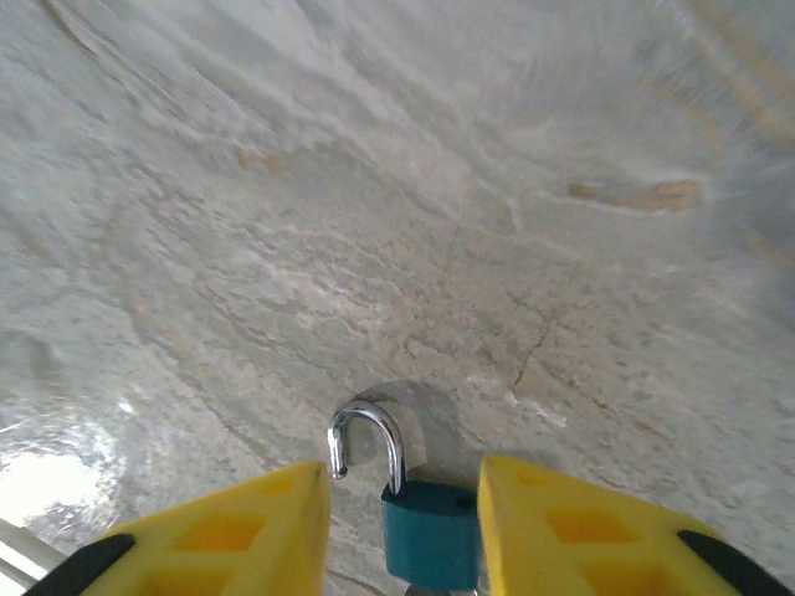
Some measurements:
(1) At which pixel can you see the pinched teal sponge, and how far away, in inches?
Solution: pinched teal sponge not visible
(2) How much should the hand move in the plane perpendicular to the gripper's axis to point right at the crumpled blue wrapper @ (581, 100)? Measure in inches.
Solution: not visible
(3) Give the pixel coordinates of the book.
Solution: not found
